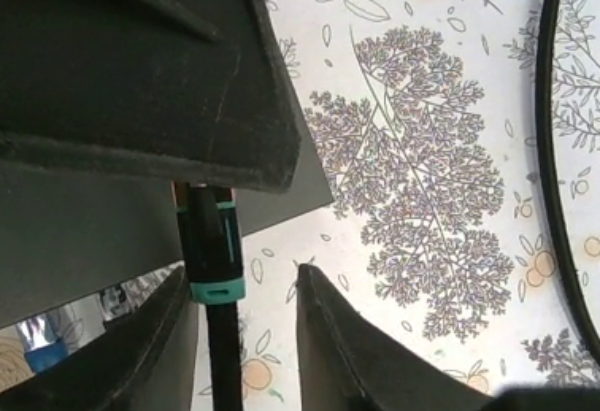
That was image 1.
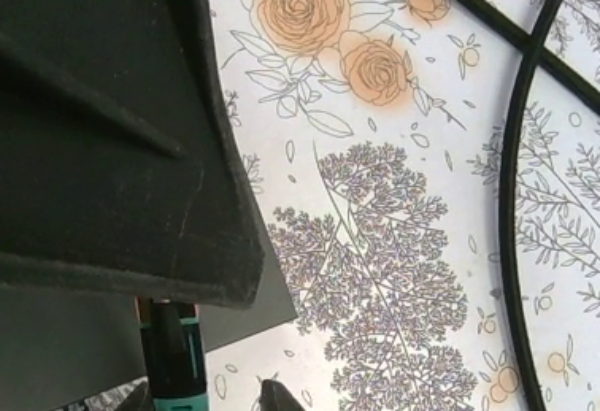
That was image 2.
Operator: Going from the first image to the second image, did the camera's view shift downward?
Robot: no
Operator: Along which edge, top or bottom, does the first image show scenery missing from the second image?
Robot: bottom
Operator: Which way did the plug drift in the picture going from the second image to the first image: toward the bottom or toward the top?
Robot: toward the top
